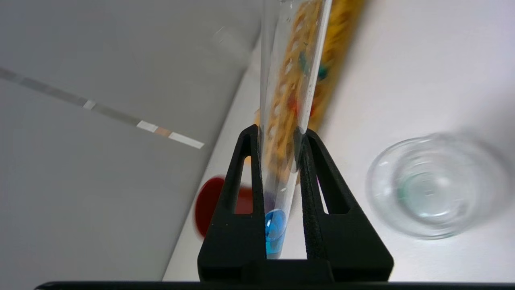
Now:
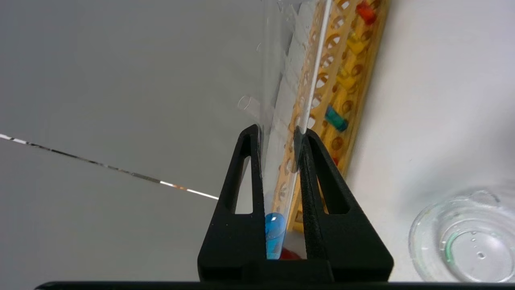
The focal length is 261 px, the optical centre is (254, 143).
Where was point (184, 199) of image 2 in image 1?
[163, 144]
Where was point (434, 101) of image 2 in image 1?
[412, 52]
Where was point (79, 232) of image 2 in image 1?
[57, 168]
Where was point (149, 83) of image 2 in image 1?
[126, 19]
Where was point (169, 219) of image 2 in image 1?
[148, 161]
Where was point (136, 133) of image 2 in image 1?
[114, 72]
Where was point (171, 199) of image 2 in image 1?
[151, 143]
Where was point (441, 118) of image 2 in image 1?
[416, 69]
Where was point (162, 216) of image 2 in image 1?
[141, 158]
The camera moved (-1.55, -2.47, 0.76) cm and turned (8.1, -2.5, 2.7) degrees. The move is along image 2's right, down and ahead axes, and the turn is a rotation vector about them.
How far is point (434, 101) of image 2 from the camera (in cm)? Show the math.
Match in image 1: (412, 52)
Lens distortion: small
Corrected for the turn = (412, 52) rotated by (-8.1, 2.5, -2.7) degrees = (418, 82)
Shift in y = 82 - 101 = -19 px
Pixels from centre = 82 - 143 = -61 px
Depth = (focal length × move down - pixels from centre × move ahead) / shift = (261 × (-2.47) - (-61) × 0.76) / (-19) = (-644.67 - (-46.36)) / (-19) = -598.31 / (-19) = 31.5 cm
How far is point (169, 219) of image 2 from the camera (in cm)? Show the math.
Match in image 1: (148, 161)
Lens distortion: small
Corrected for the turn = (148, 161) rotated by (-8.1, 2.5, -2.7) degrees = (161, 203)
Shift in y = 203 - 219 = -16 px
Pixels from centre = 203 - 143 = 60 px
Depth = (focal length × move down - pixels from centre × move ahead) / shift = (261 × (-2.47) - 60 × 0.76) / (-16) = (-644.67 - 45.6) / (-16) = -690.27 / (-16) = 43.1 cm
